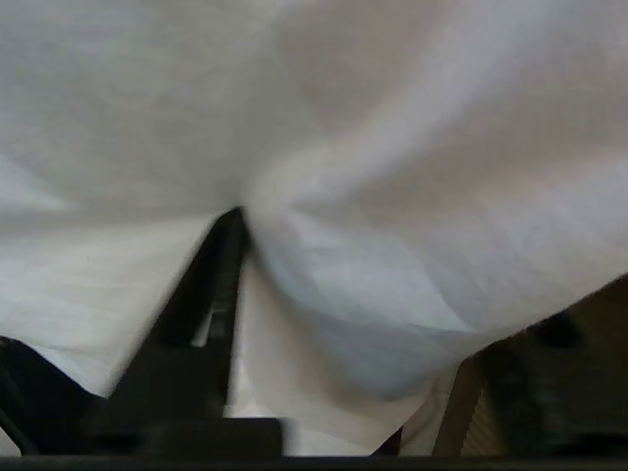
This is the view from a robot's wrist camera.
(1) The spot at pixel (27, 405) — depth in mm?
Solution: 411 mm
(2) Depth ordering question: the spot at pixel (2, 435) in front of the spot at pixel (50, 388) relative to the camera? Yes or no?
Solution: yes
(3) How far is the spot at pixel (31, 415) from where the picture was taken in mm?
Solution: 407 mm
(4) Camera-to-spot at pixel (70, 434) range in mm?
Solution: 439 mm
